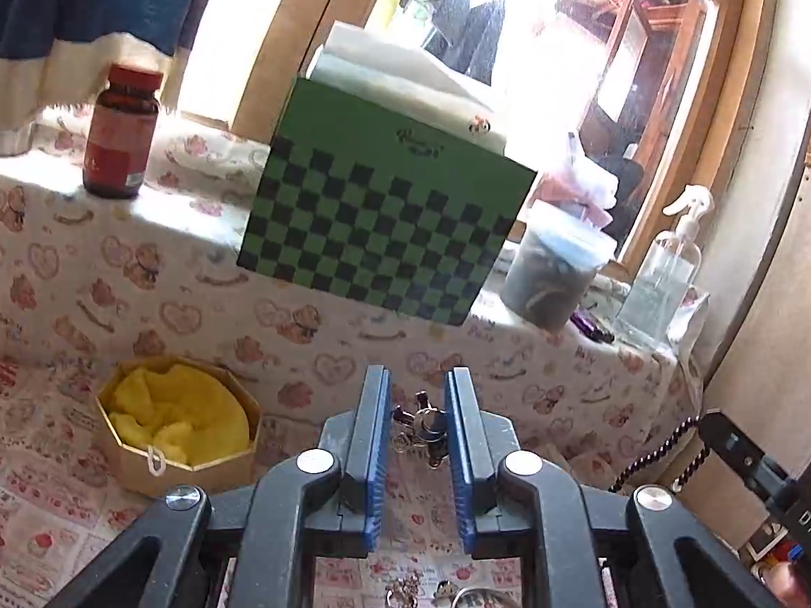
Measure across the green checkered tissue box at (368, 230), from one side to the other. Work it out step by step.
Actual size ~ 13.0 cm
Opposite edges: (338, 296), (419, 121)
Apparent size = sqrt((419 - 338)**2 + (296 - 121)**2) = 193 px
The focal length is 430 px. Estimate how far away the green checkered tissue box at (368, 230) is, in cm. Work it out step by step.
Depth = focal length * actual size / apparent size = 430 * 13.0 / 193 = 29.0 cm
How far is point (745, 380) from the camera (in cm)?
42.4
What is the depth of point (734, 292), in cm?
48.1
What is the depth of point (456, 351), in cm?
37.0
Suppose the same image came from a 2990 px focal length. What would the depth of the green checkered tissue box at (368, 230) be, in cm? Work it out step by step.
Depth = focal length * actual size / apparent size = 2990 * 13.0 / 193 = 201.4 cm
